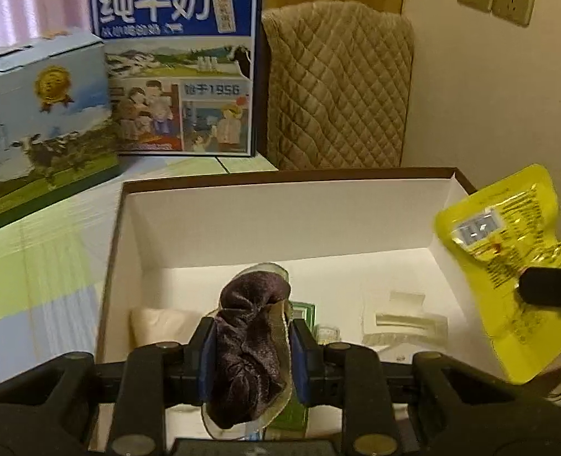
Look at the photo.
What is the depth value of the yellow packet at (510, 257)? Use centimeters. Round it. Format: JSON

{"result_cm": 21}

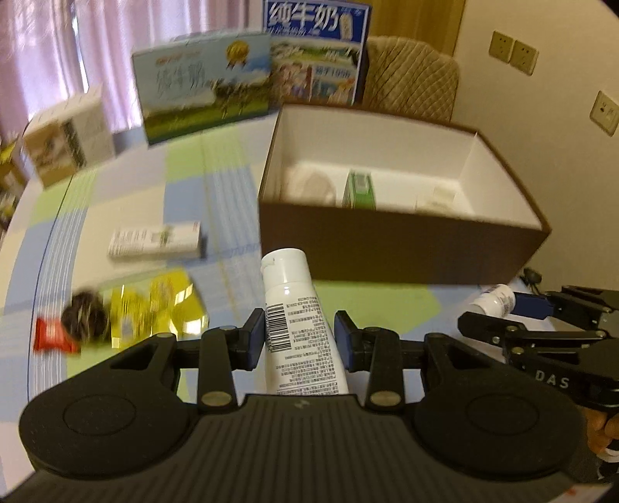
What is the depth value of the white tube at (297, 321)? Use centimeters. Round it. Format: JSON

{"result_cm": 14}

